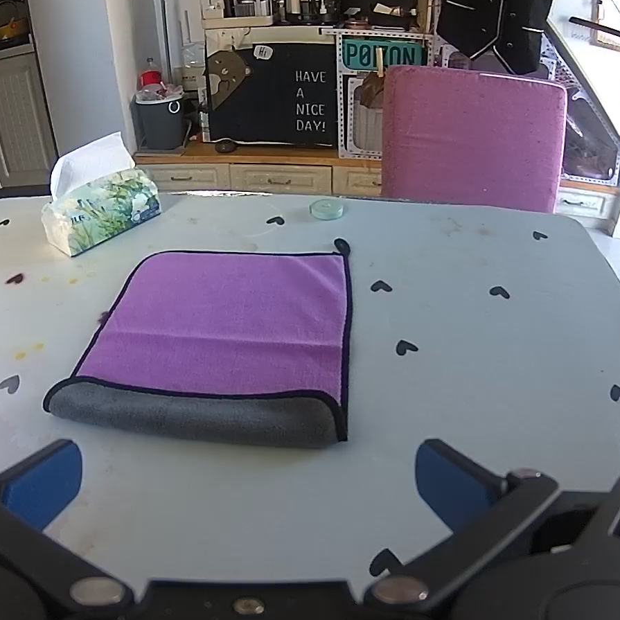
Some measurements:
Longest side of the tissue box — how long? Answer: It comes to about 0.19 m.
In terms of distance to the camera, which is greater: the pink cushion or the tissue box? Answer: the pink cushion
